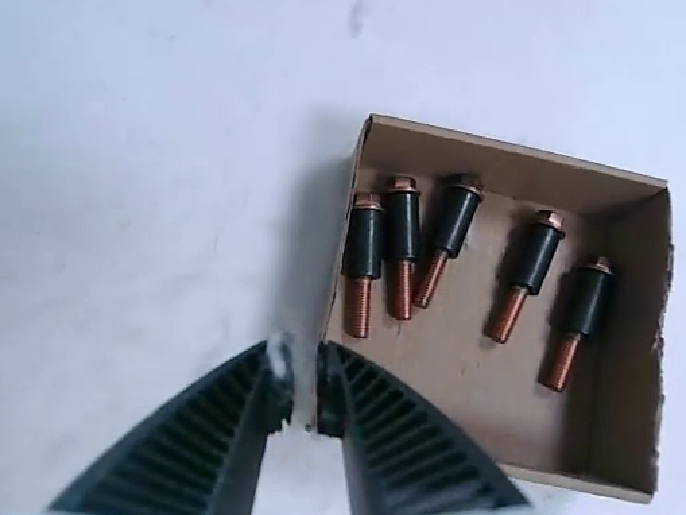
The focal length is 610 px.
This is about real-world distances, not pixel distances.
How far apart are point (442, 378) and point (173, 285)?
14.5 cm

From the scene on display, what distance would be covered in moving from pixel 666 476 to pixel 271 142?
0.273m

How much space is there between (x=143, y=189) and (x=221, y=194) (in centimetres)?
4.0

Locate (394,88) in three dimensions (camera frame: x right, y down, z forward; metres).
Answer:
(0.029, -0.097, 0.347)

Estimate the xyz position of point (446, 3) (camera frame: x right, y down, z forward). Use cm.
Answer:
(6.2, -15.1, 36.3)

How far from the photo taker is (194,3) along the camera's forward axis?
1.106ft

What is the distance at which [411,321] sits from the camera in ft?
1.041

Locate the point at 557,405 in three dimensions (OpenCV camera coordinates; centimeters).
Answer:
(11.1, 7.6, 31.8)

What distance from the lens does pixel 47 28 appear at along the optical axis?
0.322m

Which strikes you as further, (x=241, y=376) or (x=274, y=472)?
(x=274, y=472)

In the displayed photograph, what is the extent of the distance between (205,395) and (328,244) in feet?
0.699

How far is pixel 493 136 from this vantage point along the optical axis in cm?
35.0

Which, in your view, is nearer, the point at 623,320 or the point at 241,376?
the point at 241,376

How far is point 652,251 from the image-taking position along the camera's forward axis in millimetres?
300

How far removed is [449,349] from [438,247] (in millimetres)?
54

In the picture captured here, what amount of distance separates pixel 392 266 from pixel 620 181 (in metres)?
0.117

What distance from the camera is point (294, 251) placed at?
1.041 feet

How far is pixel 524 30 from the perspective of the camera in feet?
1.205

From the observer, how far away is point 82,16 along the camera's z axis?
326 millimetres

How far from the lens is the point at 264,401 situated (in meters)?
0.121
